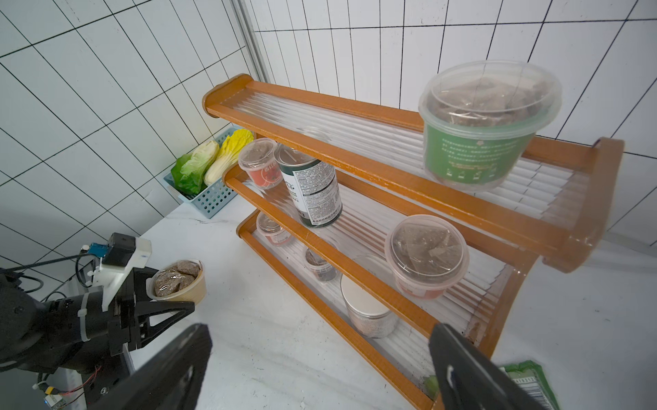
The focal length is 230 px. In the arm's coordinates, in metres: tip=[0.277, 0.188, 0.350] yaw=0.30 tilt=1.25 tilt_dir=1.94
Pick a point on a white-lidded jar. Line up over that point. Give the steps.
White-lidded jar: pixel (427, 254)
Where the gripper would land: below the image
Gap right in the image: about 0.088 m
Gap up in the image: about 0.103 m
Image right, in the arm's axes = (cos(yaw), sin(yaw)) = (cos(0.30), sin(0.30)) = (0.955, 0.296)
Image up, in the arm's axes = (-sin(yaw), cos(yaw)) = (-0.296, 0.955)
Move = gap right * image right + gap up * image up = 0.088 * (0.955, 0.296) + 0.103 * (-0.296, 0.955) = (0.054, 0.124) m
Goal = tip + move = (0.277, 0.188) + (0.054, 0.124) = (0.331, 0.312) m
Distance to move = sqrt(0.054^2 + 0.124^2) = 0.135 m
Lined up already (within 0.02 m)? 0.135 >= 0.02, so no
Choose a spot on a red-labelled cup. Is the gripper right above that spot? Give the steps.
Red-labelled cup: pixel (256, 161)
Where the gripper would land: below the image
Gap right in the image: about -0.139 m
Gap up in the image: about 0.303 m
Image right, in the arm's axes = (cos(yaw), sin(yaw)) = (cos(0.30), sin(0.30)) = (0.955, 0.296)
Image up, in the arm's axes = (-sin(yaw), cos(yaw)) = (-0.296, 0.955)
Move = gap right * image right + gap up * image up = -0.139 * (0.955, 0.296) + 0.303 * (-0.296, 0.955) = (-0.222, 0.248) m
Goal = tip + move = (0.277, 0.188) + (-0.222, 0.248) = (0.055, 0.436) m
Distance to move = sqrt((-0.222)^2 + 0.248^2) = 0.333 m
Lined up (within 0.02 m)? 0.333 >= 0.02, so no
